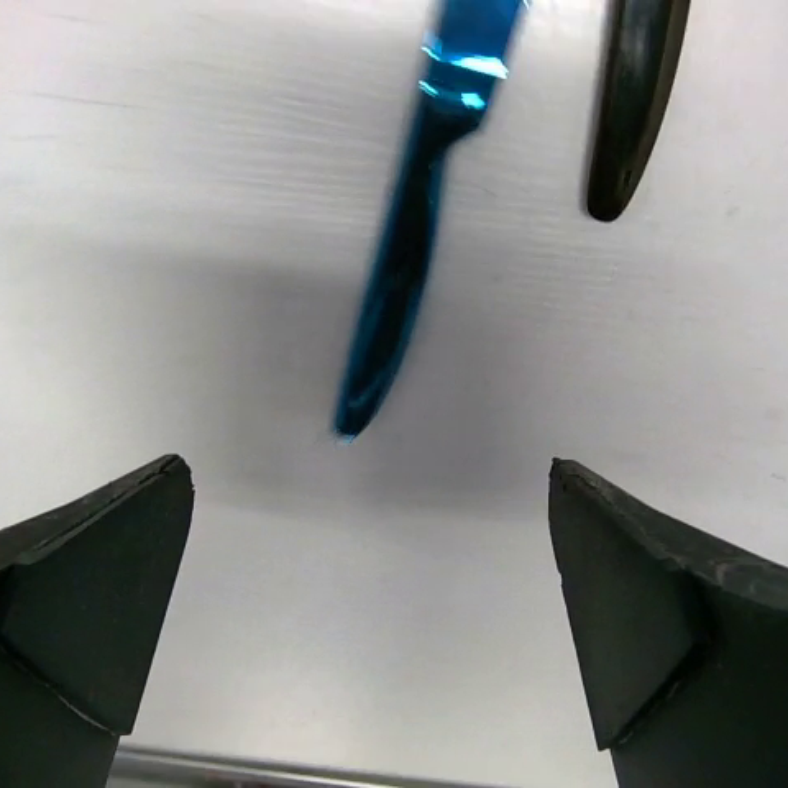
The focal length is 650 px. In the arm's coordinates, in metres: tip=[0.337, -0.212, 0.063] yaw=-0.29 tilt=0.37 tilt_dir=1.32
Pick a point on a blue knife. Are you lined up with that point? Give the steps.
Blue knife: at (465, 50)
Where the gripper would land: (377, 362)
Offset right in the picture: about 0.022 m
Offset up in the picture: about 0.086 m
Picture right, in the arm's axes = (cos(yaw), sin(yaw)) = (cos(-0.29), sin(-0.29)) = (0.958, -0.286)
Picture up, in the arm's axes = (-sin(yaw), cos(yaw)) = (0.286, 0.958)
Move = offset right * picture right + offset up * picture up = 0.022 * (0.958, -0.286) + 0.086 * (0.286, 0.958) = (0.046, 0.076) m
Goal = tip + move = (0.337, -0.212) + (0.046, 0.076) = (0.383, -0.136) m
Distance to move = sqrt(0.046^2 + 0.076^2) = 0.089 m
Lined up (within 0.02 m)? 0.089 >= 0.02, so no
